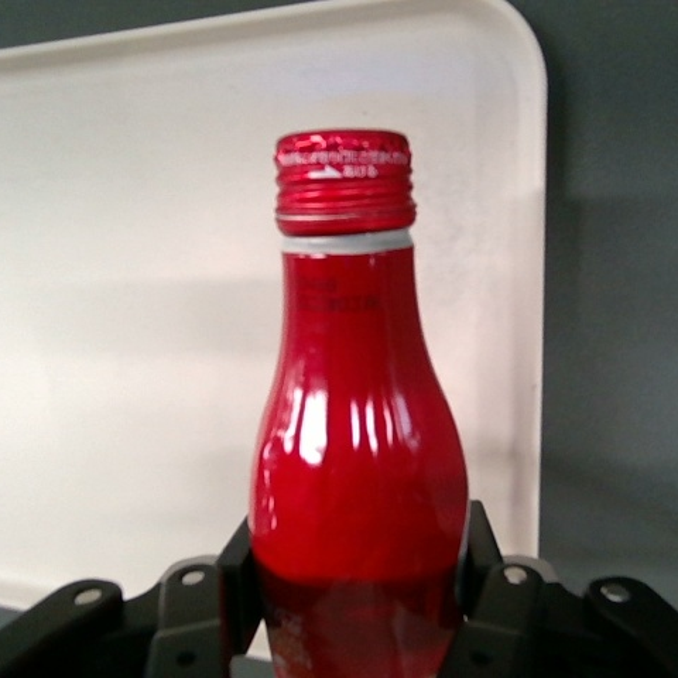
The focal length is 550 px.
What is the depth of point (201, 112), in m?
0.219
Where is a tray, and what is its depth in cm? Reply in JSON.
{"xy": [109, 243], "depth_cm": 24.1}
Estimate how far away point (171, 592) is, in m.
0.102
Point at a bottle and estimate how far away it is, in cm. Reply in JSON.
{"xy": [359, 488], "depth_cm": 10.3}
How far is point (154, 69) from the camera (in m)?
0.221
